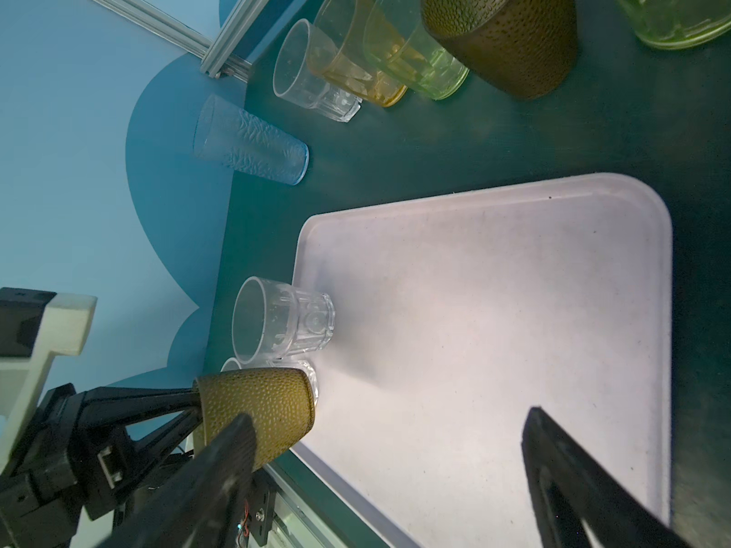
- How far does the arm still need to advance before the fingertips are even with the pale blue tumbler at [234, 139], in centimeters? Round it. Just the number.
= 35
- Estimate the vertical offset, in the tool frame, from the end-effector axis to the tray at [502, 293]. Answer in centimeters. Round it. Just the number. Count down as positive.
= 4
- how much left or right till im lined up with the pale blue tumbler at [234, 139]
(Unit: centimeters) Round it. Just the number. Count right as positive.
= -18
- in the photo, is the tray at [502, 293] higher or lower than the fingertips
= higher
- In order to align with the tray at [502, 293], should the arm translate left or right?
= right
